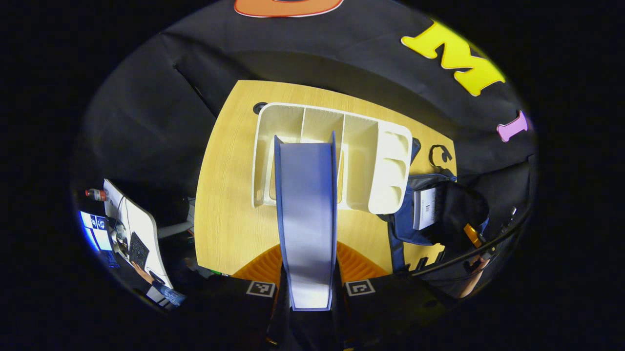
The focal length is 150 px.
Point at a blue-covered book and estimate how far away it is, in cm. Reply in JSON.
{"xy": [306, 215], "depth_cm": 9.5}
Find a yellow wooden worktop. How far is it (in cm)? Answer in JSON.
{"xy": [224, 215], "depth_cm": 38.1}
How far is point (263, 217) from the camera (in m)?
0.399
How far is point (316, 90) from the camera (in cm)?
46.6
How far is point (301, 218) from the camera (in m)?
0.095
